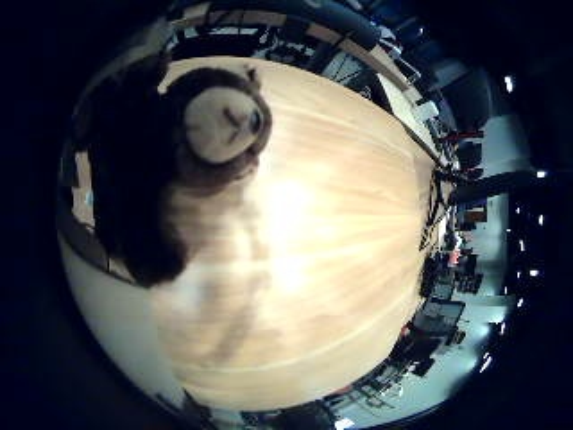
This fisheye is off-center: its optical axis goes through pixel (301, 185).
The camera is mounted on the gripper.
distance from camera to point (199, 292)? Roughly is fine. About 88 mm
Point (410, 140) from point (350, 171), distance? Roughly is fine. About 447 mm
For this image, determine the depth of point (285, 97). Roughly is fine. About 144 mm
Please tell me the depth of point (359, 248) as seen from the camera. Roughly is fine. About 163 mm
